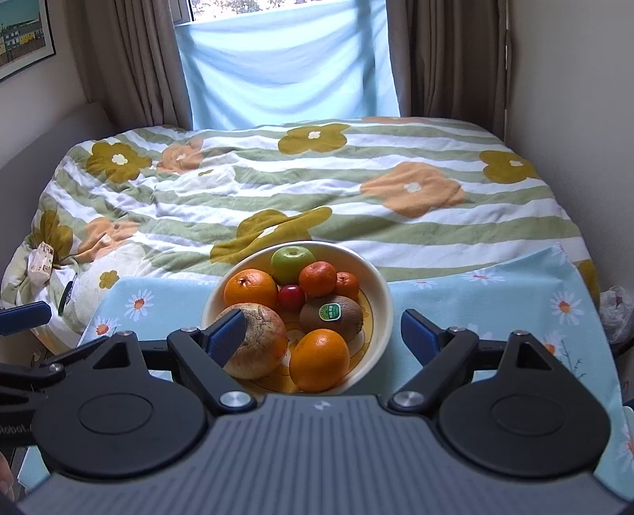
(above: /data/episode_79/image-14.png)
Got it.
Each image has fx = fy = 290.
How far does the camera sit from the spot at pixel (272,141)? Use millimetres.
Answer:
I'd estimate 1092 mm.
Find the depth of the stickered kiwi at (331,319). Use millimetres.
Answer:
Maybe 271 mm.
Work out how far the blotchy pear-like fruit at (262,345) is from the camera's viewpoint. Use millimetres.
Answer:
235 mm or so.
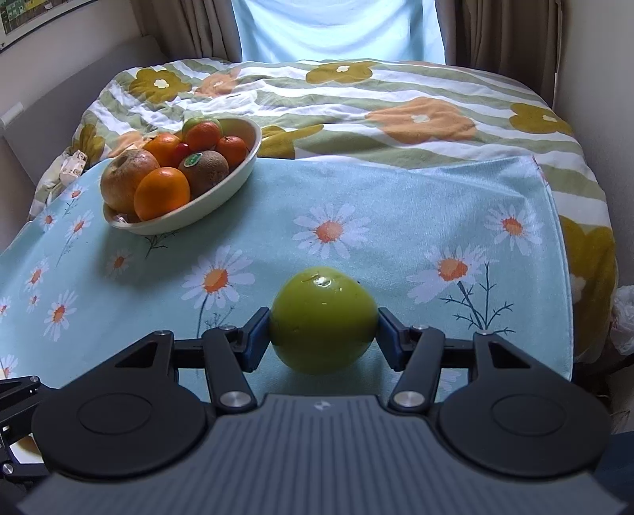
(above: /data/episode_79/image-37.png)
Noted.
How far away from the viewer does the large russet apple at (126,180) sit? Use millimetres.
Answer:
The large russet apple at (126,180) sits about 241 mm away.
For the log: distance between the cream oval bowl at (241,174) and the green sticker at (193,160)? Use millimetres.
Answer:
The distance is about 58 mm.
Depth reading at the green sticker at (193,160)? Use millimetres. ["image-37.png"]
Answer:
The green sticker at (193,160) sits about 265 mm away.
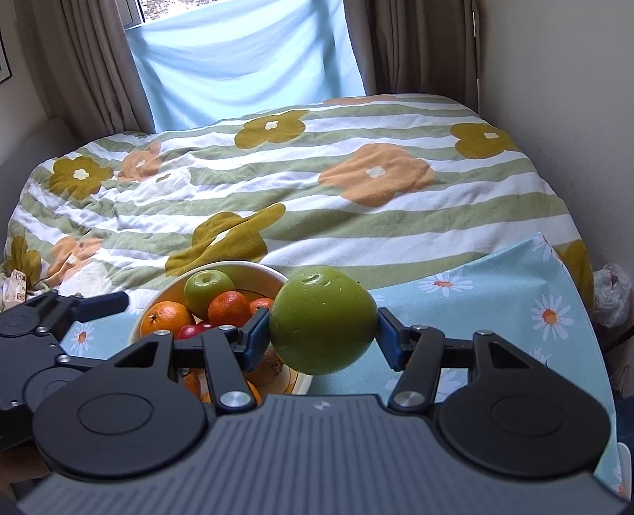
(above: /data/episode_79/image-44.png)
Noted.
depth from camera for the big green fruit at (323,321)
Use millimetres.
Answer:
That's 114 mm.
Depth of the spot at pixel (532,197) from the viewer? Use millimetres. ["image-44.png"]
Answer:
I'd estimate 534 mm.
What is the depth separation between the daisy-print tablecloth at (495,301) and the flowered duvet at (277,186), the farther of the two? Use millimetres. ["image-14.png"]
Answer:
Around 585 mm deeper.
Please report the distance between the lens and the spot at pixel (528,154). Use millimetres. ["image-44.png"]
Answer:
The spot at pixel (528,154) sits about 843 mm away.
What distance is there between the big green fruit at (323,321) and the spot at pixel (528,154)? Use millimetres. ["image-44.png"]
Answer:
About 1104 mm, straight-line.
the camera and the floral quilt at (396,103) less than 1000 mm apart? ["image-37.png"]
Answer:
yes
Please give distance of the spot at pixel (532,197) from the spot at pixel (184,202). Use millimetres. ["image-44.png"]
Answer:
Somewhere around 923 mm.
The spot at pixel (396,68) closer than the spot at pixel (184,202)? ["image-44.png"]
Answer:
no
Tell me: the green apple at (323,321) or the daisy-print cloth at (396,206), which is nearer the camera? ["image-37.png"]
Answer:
It looks like the green apple is nearer.
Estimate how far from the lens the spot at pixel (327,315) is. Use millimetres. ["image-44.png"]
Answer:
About 115 mm from the camera.
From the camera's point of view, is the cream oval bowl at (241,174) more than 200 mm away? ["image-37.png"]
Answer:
yes
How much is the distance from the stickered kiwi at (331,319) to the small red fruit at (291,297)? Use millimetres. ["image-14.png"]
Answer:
Approximately 52 mm.
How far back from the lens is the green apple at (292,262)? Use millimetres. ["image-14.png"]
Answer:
Maybe 319 mm.
